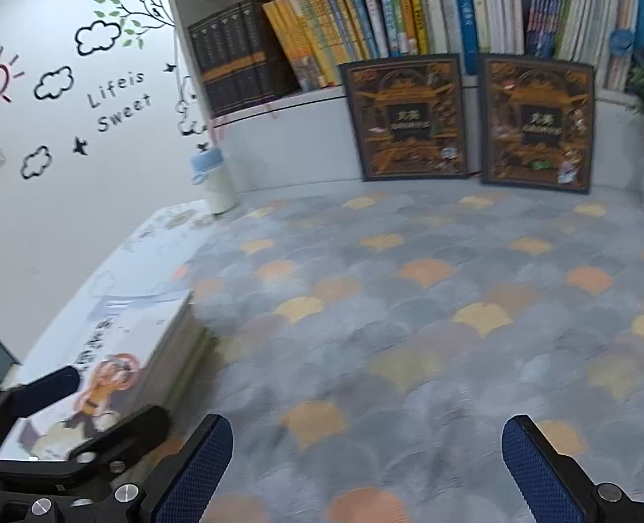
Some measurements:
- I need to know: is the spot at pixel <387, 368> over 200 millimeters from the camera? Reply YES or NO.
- YES.
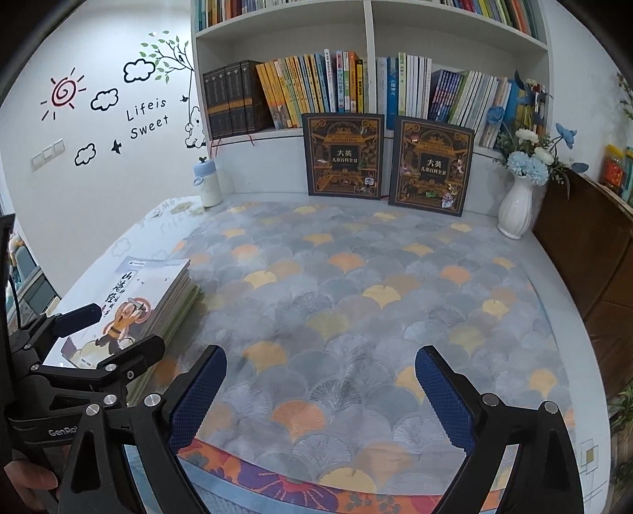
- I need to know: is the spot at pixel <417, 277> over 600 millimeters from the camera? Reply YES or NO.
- NO.
